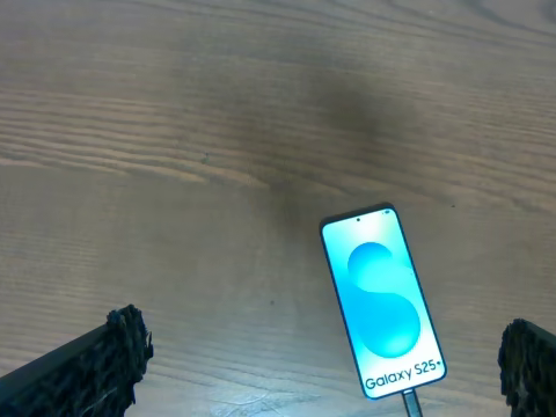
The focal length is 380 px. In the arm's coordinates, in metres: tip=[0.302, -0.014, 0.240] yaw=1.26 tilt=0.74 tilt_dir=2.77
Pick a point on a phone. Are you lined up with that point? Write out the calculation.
Phone: at (396, 351)
Spot straight below the gripper: (306, 325)
Gap right in the image ≈ 0.078 m
Gap up in the image ≈ -0.021 m
Image right, in the arm's axes = (cos(yaw), sin(yaw)) = (cos(1.26), sin(1.26)) = (0.306, 0.952)
Image up, in the arm's axes = (-sin(yaw), cos(yaw)) = (-0.952, 0.306)
Move = gap right * image right + gap up * image up = 0.078 * (0.306, 0.952) + (-0.021) * (-0.952, 0.306) = (0.044, 0.068) m
New position = tip + move = (0.302, -0.014) + (0.044, 0.068) = (0.346, 0.054) m
Distance to move = sqrt(0.044^2 + 0.068^2) = 0.081 m
Lined up (within 0.02 m)? 0.081 >= 0.02, so no
